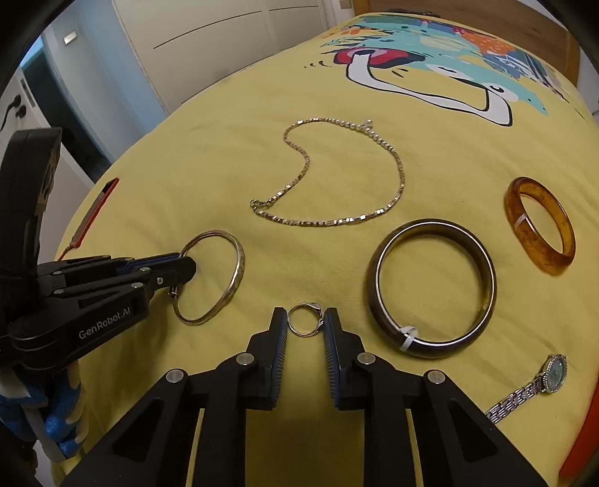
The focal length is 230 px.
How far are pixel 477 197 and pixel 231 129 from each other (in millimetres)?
258

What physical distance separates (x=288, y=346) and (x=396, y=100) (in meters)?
0.252

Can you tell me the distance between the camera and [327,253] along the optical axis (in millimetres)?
129

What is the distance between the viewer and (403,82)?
218 millimetres

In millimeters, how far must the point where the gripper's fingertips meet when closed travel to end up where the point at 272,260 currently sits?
40

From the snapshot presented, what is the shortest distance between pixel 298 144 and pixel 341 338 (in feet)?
0.530

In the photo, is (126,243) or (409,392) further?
(126,243)

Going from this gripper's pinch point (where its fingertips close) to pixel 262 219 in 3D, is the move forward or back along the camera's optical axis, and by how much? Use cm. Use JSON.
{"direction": "forward", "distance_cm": 2.1}

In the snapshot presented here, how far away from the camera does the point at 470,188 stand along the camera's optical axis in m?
0.124

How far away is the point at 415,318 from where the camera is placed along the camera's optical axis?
10.1 cm

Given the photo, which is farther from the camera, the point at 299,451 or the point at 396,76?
the point at 396,76

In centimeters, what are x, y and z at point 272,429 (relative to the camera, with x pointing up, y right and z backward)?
(-8.6, -1.6, -9.0)

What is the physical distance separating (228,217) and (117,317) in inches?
4.10

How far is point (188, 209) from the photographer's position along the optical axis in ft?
0.587

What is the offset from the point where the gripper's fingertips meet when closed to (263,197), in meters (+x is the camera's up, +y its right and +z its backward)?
(0.078, -0.031, -0.031)

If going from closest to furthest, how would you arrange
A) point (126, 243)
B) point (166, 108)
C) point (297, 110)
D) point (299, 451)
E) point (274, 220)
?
point (299, 451), point (274, 220), point (126, 243), point (297, 110), point (166, 108)

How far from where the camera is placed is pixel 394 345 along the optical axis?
9.8 cm

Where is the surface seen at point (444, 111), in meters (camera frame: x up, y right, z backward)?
(0.148, 0.143, -0.171)

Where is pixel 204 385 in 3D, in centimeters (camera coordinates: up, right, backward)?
(-4.4, -3.4, -6.4)

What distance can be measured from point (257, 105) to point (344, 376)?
321 mm

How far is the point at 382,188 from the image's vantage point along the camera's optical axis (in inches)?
5.53

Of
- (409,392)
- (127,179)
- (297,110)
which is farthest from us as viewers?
(127,179)

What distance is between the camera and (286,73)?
325 mm

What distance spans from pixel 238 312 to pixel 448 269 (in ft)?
0.392

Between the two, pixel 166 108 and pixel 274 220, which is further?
pixel 166 108

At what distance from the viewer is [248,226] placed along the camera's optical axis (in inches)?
5.96

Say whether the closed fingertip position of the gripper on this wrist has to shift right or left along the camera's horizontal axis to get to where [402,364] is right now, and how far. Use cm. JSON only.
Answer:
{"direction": "right", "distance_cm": 4.5}
